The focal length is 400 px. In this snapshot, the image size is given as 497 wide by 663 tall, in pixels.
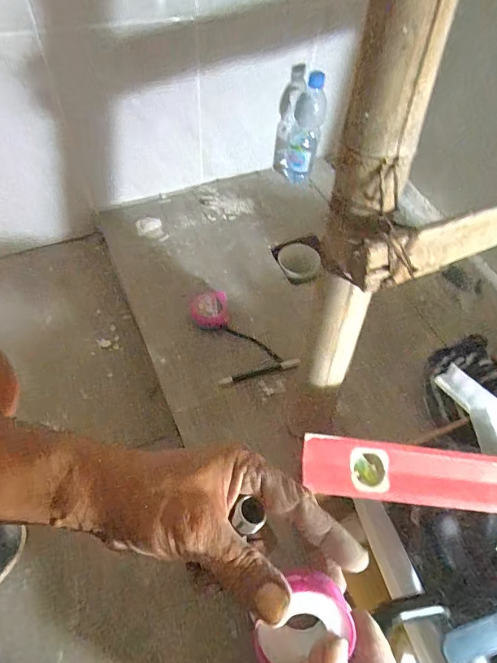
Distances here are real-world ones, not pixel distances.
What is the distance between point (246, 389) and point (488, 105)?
0.739 m

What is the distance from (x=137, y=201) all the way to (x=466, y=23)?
2.268 ft

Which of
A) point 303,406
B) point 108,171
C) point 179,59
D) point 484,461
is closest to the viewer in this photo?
point 484,461

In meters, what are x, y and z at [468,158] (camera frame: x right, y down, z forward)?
(0.484, -0.380, 0.861)

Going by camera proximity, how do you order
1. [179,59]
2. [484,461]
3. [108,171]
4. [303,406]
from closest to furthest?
1. [484,461]
2. [303,406]
3. [179,59]
4. [108,171]

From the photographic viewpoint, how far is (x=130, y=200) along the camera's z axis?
890 millimetres

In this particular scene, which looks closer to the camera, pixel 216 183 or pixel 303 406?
pixel 303 406

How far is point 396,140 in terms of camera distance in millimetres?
338

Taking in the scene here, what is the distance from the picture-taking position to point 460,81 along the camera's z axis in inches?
28.68

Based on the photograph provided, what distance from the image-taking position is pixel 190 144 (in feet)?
2.849

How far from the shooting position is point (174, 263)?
2.695ft

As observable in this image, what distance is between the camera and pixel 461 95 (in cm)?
76.6

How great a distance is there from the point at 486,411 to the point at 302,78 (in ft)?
2.420

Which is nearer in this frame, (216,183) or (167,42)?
(167,42)

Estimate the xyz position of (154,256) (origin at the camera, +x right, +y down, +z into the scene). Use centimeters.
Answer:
(-19.8, -15.9, 83.5)

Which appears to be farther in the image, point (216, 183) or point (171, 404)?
point (216, 183)

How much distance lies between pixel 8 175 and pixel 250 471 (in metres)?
0.867

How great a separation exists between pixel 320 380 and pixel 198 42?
0.679 metres

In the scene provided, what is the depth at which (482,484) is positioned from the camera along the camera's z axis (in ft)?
1.489

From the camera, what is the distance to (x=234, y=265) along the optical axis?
0.824 metres

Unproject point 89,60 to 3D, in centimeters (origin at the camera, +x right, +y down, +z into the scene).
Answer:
(-28.5, -48.5, 70.2)

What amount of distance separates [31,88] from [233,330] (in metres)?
0.566

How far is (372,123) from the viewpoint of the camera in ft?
1.093
